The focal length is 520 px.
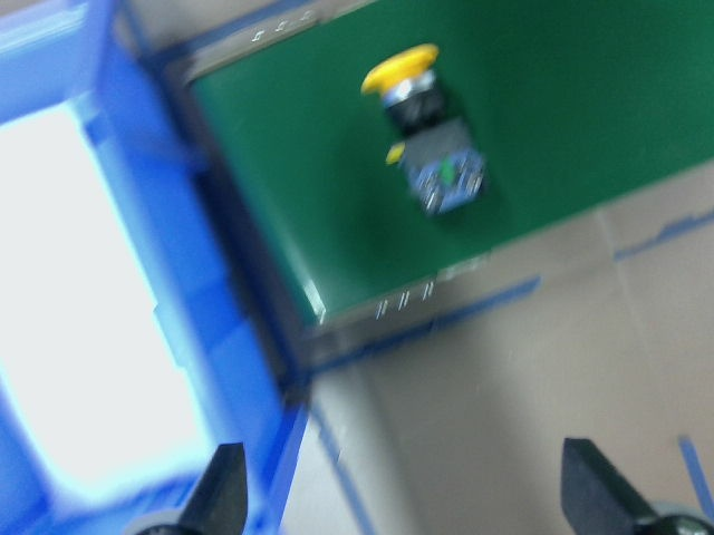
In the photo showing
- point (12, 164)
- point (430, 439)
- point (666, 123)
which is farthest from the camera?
point (430, 439)

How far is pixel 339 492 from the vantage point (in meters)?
0.417

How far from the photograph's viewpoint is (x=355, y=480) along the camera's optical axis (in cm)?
41.5

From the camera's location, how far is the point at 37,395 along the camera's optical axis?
36.3cm

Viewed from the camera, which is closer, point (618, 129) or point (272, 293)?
point (618, 129)

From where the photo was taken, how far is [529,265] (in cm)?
38.1

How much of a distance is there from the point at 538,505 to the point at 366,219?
279 millimetres

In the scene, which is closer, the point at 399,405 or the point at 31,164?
the point at 31,164

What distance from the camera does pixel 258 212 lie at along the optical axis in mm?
318

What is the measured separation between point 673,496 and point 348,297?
324 mm

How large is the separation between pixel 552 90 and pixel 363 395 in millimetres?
249

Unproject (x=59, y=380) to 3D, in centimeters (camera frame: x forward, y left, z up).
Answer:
(36.2, 21.4, -7.8)

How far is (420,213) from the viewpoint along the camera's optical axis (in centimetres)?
31.3

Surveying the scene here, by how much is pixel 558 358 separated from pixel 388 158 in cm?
20.7

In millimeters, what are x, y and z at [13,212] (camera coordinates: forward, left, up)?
(345, 234, 37)

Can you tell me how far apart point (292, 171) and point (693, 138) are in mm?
235

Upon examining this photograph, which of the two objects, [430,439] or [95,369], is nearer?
[95,369]

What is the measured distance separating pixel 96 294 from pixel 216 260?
0.292 feet

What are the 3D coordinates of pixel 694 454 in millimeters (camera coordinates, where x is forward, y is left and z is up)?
(413, -261, -148)

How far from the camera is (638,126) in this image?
29.9 centimetres

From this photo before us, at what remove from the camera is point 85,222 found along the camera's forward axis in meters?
0.347

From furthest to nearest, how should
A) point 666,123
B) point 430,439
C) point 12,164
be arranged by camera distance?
point 430,439 > point 12,164 > point 666,123

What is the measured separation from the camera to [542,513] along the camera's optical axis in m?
0.418
